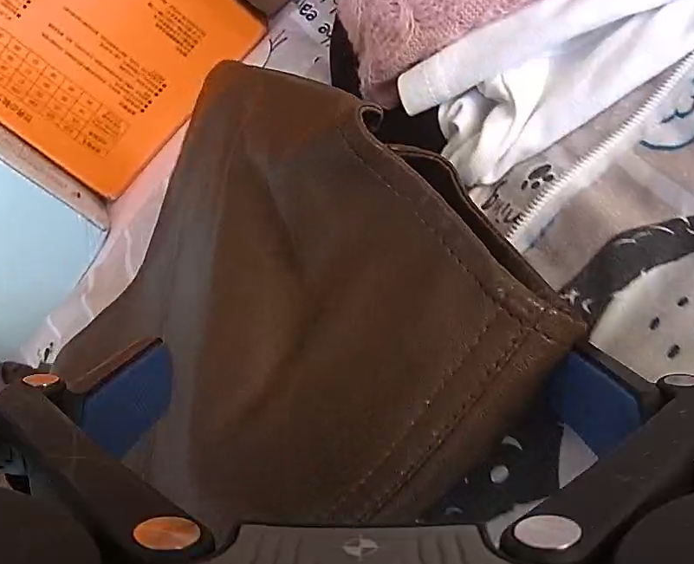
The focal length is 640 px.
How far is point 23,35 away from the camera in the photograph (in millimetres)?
407

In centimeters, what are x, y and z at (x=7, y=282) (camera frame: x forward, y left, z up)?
(44.4, 25.6, -0.8)

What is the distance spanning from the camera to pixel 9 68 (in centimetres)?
42.0

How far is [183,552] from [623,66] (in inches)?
6.76

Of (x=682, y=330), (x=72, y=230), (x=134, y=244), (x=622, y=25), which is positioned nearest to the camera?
(x=682, y=330)

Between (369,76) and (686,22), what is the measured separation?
111mm

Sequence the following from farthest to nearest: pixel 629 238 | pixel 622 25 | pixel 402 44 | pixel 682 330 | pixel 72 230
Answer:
1. pixel 72 230
2. pixel 402 44
3. pixel 622 25
4. pixel 629 238
5. pixel 682 330

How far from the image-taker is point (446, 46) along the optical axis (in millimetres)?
196

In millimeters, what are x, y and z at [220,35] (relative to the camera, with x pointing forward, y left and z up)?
(439, 93, 176)

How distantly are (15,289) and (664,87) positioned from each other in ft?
1.475

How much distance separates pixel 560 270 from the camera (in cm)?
16.1

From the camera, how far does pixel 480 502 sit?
13.1 cm

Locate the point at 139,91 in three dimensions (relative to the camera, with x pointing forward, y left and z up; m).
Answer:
(0.455, 0.157, 0.140)

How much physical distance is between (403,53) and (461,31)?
2.3 cm

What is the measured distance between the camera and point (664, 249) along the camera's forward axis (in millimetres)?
141

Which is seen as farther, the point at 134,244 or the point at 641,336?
the point at 134,244

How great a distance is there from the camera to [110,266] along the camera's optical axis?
1.359ft

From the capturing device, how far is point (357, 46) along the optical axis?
228 millimetres

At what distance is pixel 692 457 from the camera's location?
7.1cm

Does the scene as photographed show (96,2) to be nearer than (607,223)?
No

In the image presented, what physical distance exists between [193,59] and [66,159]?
0.134 m

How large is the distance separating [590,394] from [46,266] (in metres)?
0.440

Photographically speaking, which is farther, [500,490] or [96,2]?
[96,2]
